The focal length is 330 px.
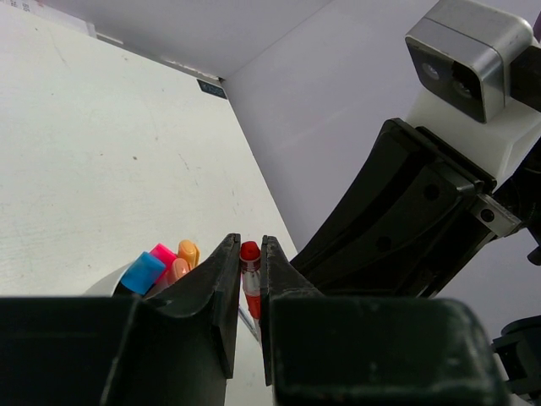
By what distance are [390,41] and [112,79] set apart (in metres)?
0.58

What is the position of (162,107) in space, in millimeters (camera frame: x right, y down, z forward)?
(-186, -180, 607)

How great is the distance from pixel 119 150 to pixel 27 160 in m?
0.13

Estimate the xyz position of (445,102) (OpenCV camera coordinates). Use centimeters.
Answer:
(8.7, -5.0, 15.9)

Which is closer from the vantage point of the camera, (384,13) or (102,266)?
(102,266)

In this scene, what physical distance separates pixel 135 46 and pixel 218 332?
2.346 feet

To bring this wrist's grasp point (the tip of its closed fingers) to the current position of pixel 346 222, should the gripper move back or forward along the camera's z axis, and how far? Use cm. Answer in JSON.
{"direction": "forward", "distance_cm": 2.8}

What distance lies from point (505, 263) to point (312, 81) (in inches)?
22.74

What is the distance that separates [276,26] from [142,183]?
537 millimetres

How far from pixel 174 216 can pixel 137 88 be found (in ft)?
0.78

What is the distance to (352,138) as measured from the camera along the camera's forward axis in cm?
79.2

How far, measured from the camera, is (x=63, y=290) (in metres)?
0.34

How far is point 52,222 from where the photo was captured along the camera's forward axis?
1.165 ft

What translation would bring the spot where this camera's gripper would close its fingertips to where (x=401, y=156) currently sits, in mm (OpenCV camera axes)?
(72, -41, 12)

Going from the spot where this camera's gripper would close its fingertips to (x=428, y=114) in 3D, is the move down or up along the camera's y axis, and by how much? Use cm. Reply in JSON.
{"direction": "up", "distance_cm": 6.4}

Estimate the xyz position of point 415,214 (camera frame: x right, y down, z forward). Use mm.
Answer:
(71, 4, 155)

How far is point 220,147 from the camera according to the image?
721 mm

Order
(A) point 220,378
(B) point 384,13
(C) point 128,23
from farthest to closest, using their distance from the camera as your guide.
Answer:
(B) point 384,13, (C) point 128,23, (A) point 220,378

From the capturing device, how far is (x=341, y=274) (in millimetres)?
172

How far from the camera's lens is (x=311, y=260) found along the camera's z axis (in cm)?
18.1

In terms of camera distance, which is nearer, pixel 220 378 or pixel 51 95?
pixel 220 378

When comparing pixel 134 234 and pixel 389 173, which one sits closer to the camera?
pixel 389 173

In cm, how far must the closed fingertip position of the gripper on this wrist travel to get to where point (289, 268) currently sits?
4.9

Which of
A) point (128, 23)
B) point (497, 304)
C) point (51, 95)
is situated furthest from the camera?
point (497, 304)

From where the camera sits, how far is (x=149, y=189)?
49.3 cm

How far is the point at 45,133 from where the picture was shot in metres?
0.39

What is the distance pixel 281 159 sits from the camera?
34.46 inches
